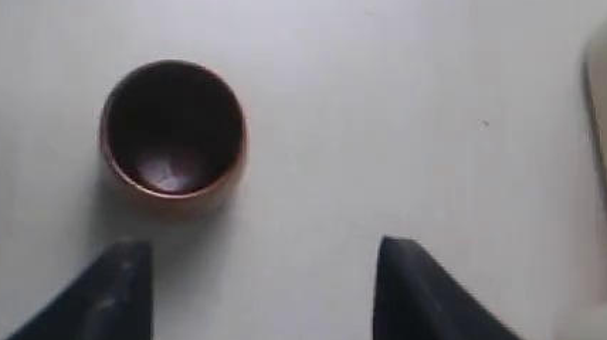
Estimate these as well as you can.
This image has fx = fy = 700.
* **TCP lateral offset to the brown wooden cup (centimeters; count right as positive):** -4.9
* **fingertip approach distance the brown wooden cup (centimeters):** 25.1
